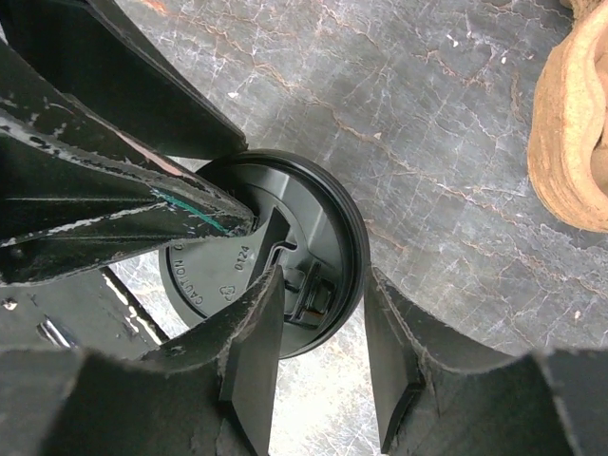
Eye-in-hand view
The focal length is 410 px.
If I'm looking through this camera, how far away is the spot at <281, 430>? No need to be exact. approximately 30 cm
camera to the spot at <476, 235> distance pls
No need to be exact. approximately 26 cm
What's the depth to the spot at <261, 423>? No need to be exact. approximately 10 cm
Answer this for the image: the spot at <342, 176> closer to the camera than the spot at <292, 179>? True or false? false
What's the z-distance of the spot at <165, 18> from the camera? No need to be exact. approximately 30 cm
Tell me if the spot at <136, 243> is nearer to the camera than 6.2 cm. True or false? false
